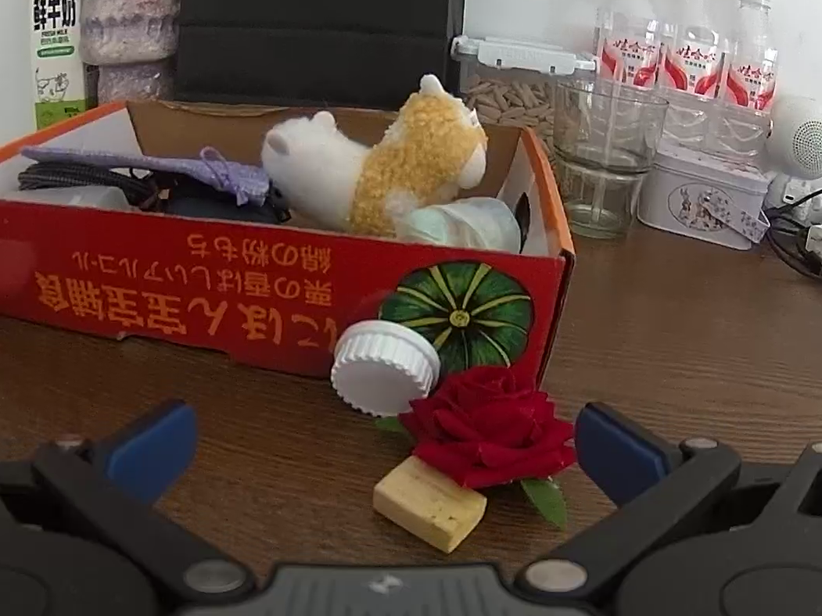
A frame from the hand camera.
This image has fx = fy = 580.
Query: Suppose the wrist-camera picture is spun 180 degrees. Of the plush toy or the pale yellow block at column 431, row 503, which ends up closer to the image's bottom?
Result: the plush toy
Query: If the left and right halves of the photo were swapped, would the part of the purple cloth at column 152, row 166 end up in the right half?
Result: yes
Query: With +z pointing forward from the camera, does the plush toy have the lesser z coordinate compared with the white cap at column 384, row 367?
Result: no
